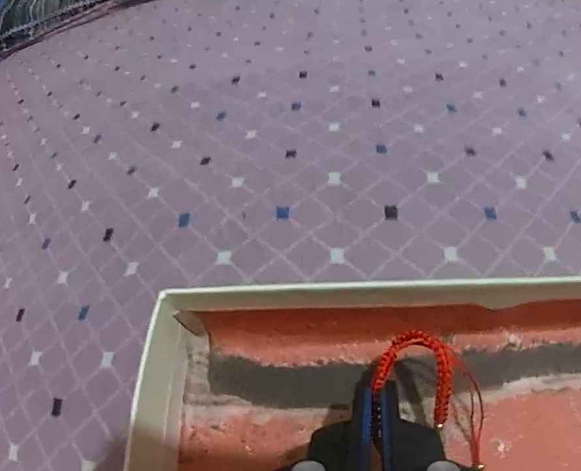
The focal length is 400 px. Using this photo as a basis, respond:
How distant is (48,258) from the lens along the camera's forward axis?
21.9cm

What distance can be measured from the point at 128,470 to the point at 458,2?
578 millimetres

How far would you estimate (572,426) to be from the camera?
4.53 inches

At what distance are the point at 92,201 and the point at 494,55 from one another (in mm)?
359

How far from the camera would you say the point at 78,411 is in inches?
5.98

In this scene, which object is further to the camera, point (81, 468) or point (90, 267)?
point (90, 267)

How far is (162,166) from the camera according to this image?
0.826ft

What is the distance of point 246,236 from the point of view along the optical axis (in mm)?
199

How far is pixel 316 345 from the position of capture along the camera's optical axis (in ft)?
0.504

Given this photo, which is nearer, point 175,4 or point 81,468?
point 81,468

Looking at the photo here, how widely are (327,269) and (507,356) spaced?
0.087m

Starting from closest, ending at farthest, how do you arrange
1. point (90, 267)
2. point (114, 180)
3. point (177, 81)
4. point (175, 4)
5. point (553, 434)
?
1. point (553, 434)
2. point (90, 267)
3. point (114, 180)
4. point (177, 81)
5. point (175, 4)

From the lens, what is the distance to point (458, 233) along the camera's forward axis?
0.607 feet

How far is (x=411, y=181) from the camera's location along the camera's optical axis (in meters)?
0.212

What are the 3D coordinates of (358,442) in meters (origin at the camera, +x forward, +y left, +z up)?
(0.086, -0.015, -0.049)

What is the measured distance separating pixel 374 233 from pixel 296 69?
0.193 meters

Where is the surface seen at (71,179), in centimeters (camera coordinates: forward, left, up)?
(26.8, 16.5, 4.5)
